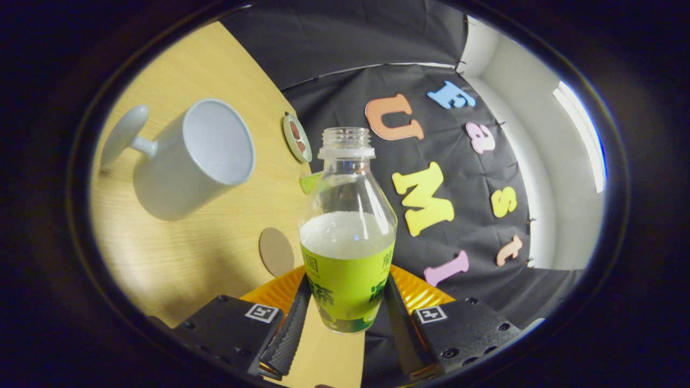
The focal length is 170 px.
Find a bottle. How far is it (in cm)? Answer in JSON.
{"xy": [348, 220], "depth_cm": 8.8}
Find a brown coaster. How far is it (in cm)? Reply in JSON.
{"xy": [274, 244], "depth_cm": 27.5}
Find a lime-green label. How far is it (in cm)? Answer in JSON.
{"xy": [346, 281], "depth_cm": 9.0}
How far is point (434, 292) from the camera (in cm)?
8.4
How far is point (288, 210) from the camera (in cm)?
39.6
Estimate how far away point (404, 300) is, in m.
0.08
